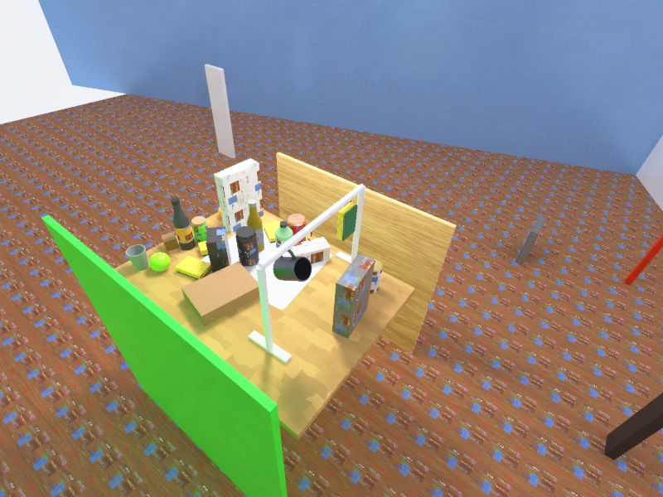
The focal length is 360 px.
[request] Does the point at (226,270) appear closer to the camera than the box at (352,295) in this picture?
[reply] No.
[request] camera to the point at (316,254) distance pls
[reply] 143 centimetres.
[request] From where this photo was taken, how far away is the bottle at (256,224)?
[reply] 140 centimetres.
[request] How far does the point at (496,289) lie from the point of view of this shot?
[reply] 245 centimetres.
